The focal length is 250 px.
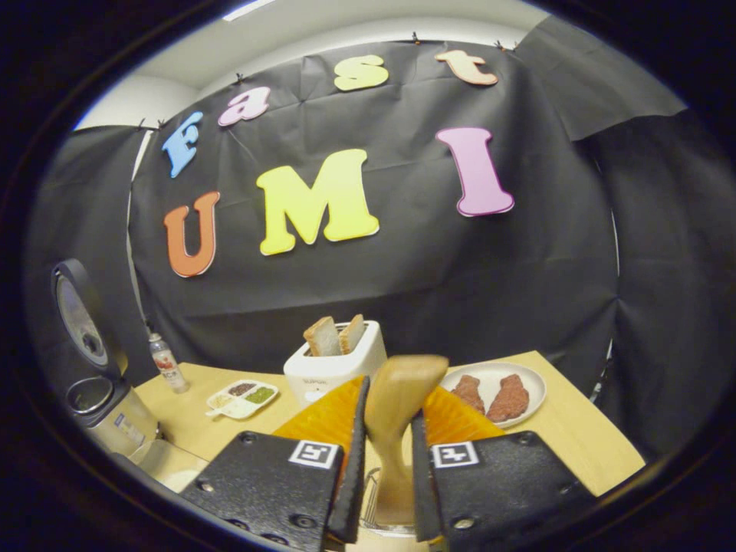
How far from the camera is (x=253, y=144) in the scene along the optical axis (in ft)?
2.13

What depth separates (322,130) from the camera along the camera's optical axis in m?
0.62

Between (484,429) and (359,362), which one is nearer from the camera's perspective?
(484,429)

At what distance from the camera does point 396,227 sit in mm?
611

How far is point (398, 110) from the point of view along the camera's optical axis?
1.918 ft

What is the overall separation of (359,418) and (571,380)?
95.3 centimetres

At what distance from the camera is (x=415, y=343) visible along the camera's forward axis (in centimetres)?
63.1

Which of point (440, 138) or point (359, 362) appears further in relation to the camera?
point (440, 138)

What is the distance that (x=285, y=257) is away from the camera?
2.160 feet

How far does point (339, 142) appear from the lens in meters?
0.62

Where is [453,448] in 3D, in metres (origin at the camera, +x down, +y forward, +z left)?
(0.066, 0.060, -0.027)

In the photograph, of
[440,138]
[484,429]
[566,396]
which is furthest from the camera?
[440,138]

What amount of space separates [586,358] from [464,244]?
26.03 inches

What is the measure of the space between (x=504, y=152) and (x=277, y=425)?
3.009 ft

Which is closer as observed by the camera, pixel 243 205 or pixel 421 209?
pixel 421 209

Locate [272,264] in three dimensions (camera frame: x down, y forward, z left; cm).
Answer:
(-3.9, 66.3, 27.1)

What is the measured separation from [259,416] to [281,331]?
0.32 meters

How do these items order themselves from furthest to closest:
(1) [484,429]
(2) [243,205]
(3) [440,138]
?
1. (2) [243,205]
2. (3) [440,138]
3. (1) [484,429]

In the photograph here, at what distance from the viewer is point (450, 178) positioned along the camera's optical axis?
22.47 inches

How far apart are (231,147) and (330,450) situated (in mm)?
955

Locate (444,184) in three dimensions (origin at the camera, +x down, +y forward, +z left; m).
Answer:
(-0.270, 0.575, -0.192)

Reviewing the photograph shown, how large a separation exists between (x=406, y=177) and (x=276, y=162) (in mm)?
402

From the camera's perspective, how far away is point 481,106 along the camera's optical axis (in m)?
0.53
